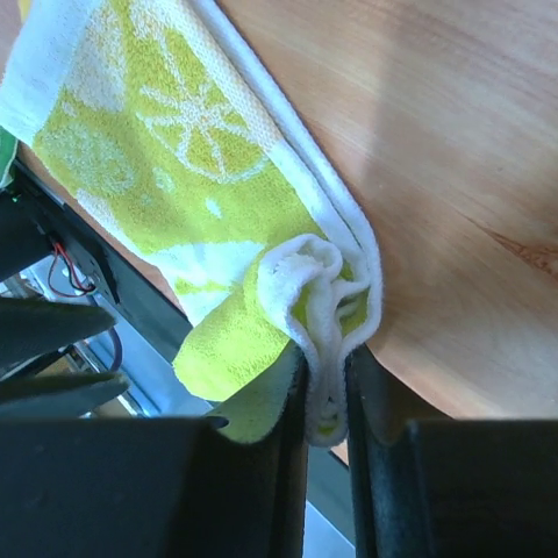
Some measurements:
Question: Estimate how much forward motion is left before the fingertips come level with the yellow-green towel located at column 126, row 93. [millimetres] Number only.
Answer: 52

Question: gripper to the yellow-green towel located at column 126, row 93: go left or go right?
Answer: left

